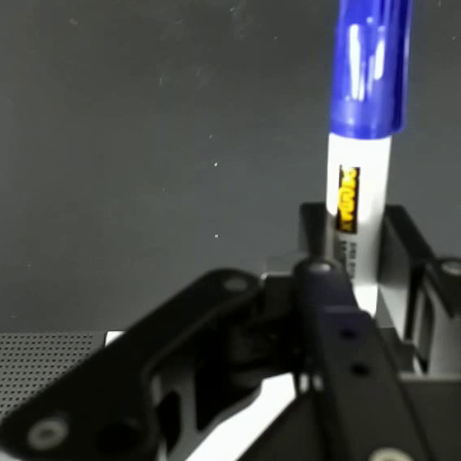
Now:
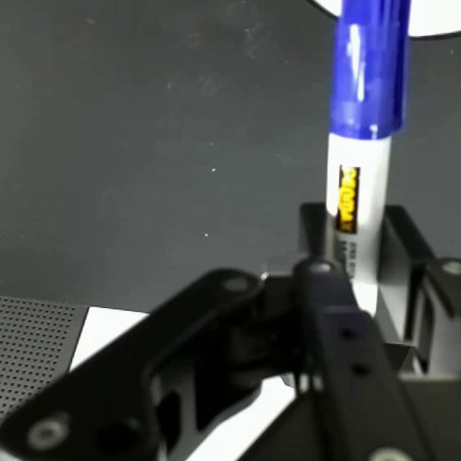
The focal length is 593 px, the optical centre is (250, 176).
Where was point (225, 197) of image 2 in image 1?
[230, 192]
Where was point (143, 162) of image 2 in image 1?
[143, 166]
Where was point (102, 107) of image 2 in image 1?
[94, 111]
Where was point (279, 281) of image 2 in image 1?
on the gripper
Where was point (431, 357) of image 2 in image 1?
on the gripper
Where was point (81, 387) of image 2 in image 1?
on the gripper
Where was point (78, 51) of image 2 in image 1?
[63, 55]
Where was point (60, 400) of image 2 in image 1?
on the gripper
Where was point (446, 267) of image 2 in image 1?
on the gripper
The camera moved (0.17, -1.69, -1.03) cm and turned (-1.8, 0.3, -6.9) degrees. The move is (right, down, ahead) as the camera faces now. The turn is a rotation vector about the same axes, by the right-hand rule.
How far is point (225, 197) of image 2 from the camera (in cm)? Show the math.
Match in image 1: (230, 192)
Lens distortion: small
Corrected for the turn = (230, 192) rotated by (1.8, -0.3, 6.9) degrees = (226, 171)
Parallax in y = 171 - 197 = -26 px
Pixels from centre = 171 - 176 = -5 px
Depth = (focal length × move down - pixels from centre × move ahead) / parallax = (593 × (-1.69) - (-5) × (-1.03)) / (-26) = (-1002.17 - 5.15) / (-26) = -1007.32 / (-26) = 38.7 cm
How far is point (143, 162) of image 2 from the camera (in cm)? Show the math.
Match in image 1: (143, 166)
Lens distortion: small
Corrected for the turn = (143, 166) rotated by (1.8, -0.3, 6.9) degrees = (143, 134)
Parallax in y = 134 - 162 = -28 px
Pixels from centre = 134 - 176 = -42 px
Depth = (focal length × move down - pixels from centre × move ahead) / parallax = (593 × (-1.69) - (-42) × (-1.03)) / (-28) = (-1002.17 - 43.26) / (-28) = -1045.43 / (-28) = 37.3 cm
